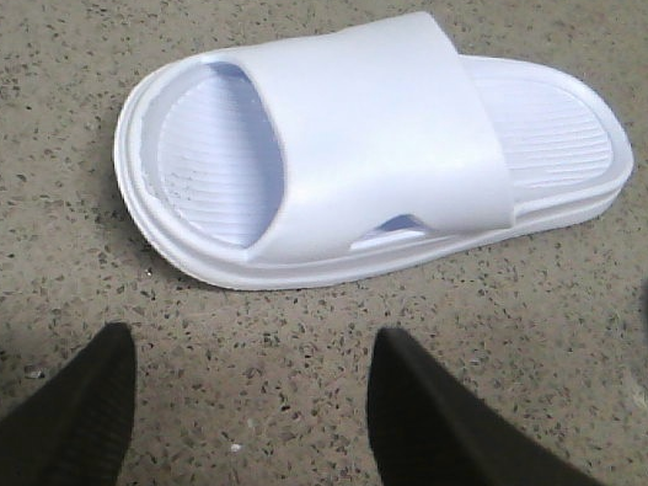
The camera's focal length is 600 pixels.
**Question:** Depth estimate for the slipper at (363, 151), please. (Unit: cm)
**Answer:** 19.8 centimeters.

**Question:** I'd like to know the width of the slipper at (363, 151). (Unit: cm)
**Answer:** 9.3 centimeters.

